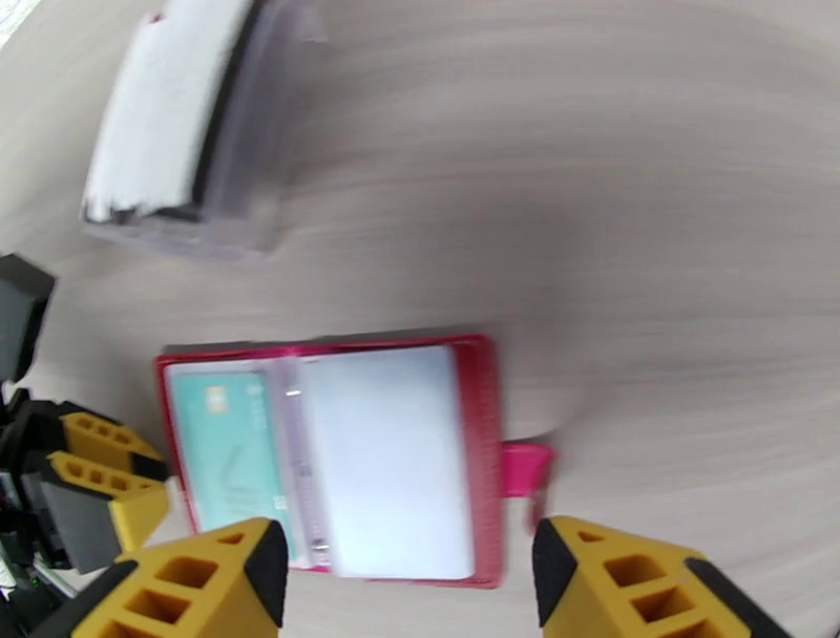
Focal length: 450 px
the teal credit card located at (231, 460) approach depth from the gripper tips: 7.3 centimeters
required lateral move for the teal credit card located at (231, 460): Left
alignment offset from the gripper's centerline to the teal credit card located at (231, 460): Left: 8.5 centimeters, then down: 5.0 centimeters
